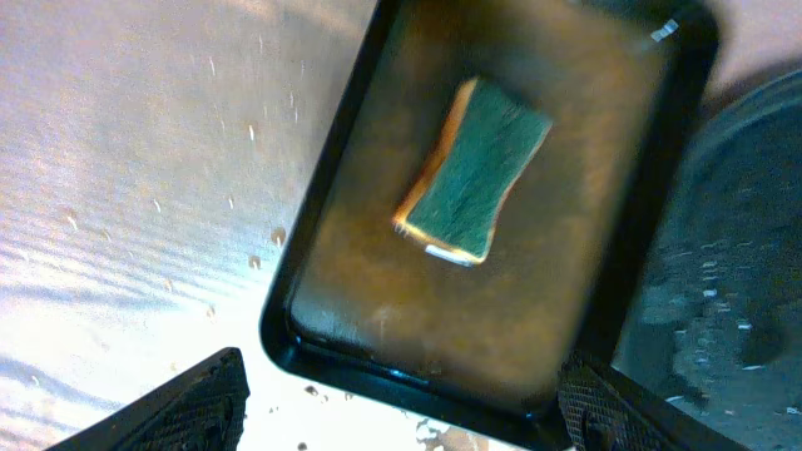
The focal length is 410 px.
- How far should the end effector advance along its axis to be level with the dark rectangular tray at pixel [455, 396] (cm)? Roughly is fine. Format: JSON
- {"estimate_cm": 11}
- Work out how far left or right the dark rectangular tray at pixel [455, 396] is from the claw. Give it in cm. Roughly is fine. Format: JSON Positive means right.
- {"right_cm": 3}
